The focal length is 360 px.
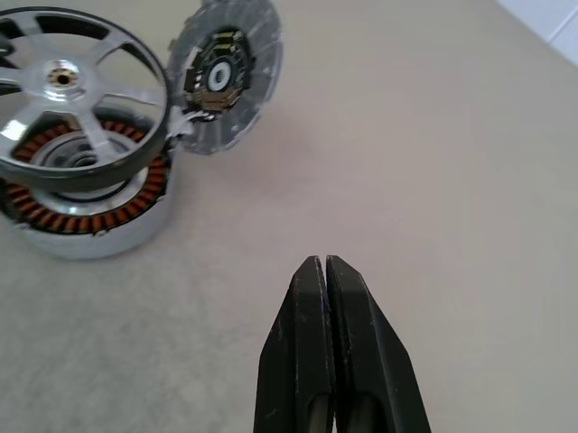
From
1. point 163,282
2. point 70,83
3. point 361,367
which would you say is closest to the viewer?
point 361,367

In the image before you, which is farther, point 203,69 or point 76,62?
point 203,69

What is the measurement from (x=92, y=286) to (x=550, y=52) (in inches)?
24.37

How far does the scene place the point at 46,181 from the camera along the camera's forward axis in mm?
152

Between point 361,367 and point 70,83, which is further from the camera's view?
point 70,83

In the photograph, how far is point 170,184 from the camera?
0.662ft

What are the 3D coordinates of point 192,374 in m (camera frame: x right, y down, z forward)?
(-0.044, 0.077, 0.170)

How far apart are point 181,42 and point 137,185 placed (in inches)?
3.51

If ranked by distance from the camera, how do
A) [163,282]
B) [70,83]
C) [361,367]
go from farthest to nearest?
[163,282] > [70,83] > [361,367]

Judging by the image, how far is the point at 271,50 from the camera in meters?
0.167

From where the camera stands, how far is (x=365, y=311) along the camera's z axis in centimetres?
7.4

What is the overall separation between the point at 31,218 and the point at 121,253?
4.5 centimetres

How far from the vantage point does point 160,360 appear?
171mm

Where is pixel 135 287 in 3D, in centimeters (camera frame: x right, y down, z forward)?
(-7.8, 3.9, 18.7)

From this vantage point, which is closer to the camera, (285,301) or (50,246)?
(285,301)

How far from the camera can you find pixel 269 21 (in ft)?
0.558

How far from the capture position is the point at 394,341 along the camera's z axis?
0.070 m

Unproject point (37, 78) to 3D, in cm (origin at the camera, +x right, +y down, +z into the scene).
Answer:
(-10.2, -5.6, 14.6)

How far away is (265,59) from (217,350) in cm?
14.5

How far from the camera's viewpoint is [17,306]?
0.169 m

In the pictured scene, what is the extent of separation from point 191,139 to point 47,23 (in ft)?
0.262

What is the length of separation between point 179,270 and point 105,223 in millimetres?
46

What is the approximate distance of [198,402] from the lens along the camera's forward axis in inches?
6.47
